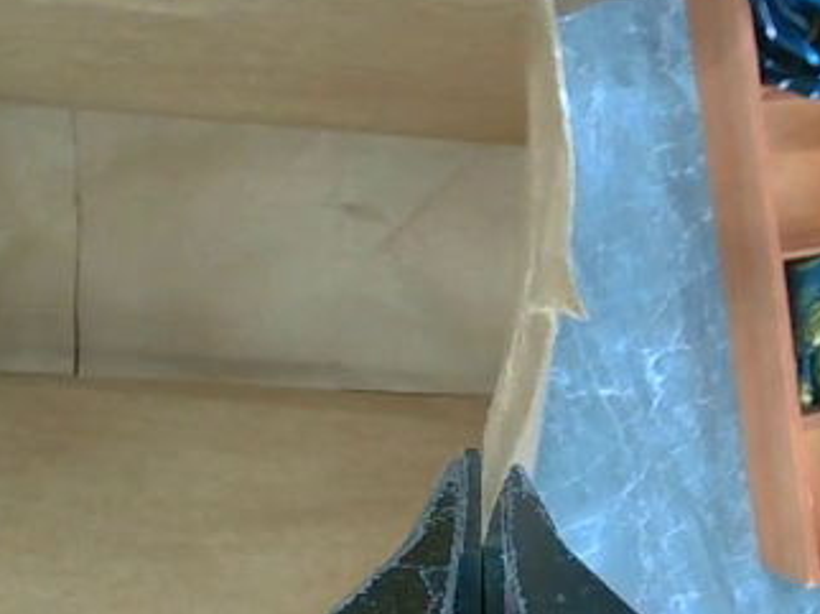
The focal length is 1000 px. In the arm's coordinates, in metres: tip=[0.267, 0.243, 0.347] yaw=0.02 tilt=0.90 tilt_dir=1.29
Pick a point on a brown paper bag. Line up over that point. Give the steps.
Brown paper bag: at (161, 169)
Going straight down, the gripper lands at: (252, 393)
Offset right in the image ≈ -0.034 m
Offset up in the image ≈ 0.092 m
Image right, in the arm's axes = (cos(yaw), sin(yaw)) = (cos(0.02), sin(0.02)) = (1.000, 0.020)
Image up, in the arm's axes = (-sin(yaw), cos(yaw)) = (-0.020, 1.000)
Move = offset right × image right + offset up × image up = -0.034 × (1.000, 0.020) + 0.092 × (-0.020, 1.000) = (-0.036, 0.091) m
Goal = tip + move = (0.267, 0.243) + (-0.036, 0.091) = (0.231, 0.334) m
Length of the move = √((-0.036)² + 0.091²) = 0.098 m
Lined up before moving (within 0.02 m)? 0.098 ≥ 0.02, so no
